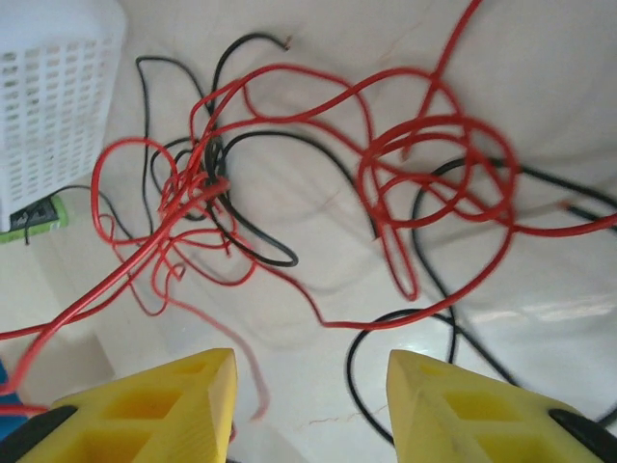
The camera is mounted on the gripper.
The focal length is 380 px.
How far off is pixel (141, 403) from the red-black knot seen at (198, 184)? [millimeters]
215 mm
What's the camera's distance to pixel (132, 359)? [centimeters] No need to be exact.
57 cm
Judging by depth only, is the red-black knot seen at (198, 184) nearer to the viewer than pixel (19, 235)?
yes
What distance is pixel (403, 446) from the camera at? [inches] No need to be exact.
3 in
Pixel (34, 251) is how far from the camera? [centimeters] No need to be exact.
70 cm
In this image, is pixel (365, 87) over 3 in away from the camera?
yes
